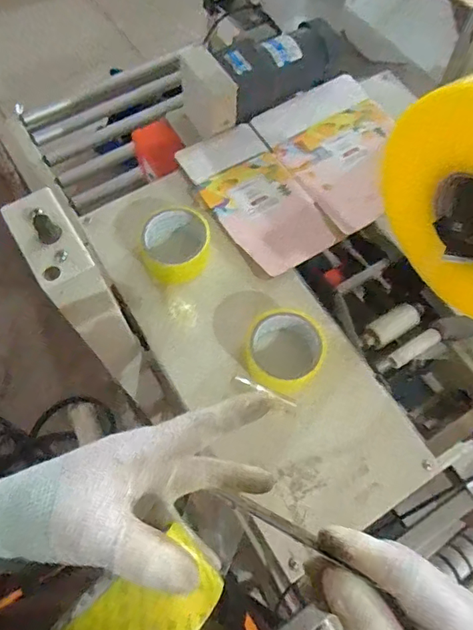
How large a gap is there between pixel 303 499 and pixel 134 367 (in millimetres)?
294

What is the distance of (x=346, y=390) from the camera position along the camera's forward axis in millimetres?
591

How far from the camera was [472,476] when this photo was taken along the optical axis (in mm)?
582

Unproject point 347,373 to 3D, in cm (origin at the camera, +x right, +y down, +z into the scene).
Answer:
(13.9, 7.3, 60.0)

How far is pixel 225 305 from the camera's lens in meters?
0.619

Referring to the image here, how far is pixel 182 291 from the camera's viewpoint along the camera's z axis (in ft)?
2.024

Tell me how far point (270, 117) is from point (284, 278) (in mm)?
276

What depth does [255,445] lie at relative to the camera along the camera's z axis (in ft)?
1.816

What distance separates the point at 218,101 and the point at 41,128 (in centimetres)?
63.6

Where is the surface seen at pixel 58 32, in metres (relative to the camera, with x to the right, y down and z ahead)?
(-0.731, -1.161, 1.971)

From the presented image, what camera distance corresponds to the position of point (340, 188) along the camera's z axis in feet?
2.277

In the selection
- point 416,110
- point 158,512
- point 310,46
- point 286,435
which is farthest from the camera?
point 310,46

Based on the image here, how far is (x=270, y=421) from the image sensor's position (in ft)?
1.850

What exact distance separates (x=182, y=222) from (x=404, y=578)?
50.4 cm

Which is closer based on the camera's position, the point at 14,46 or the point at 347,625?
the point at 347,625

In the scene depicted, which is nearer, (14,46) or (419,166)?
(419,166)

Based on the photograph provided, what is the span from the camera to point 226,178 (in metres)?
0.689

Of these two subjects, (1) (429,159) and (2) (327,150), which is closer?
(1) (429,159)

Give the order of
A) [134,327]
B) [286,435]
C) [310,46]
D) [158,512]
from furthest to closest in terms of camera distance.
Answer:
[310,46] → [134,327] → [286,435] → [158,512]

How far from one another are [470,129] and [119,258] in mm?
434

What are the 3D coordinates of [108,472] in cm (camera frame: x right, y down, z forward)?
(-7.1, 8.8, 26.7)

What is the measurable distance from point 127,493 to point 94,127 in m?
1.043

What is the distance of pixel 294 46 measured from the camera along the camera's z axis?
27.84 inches
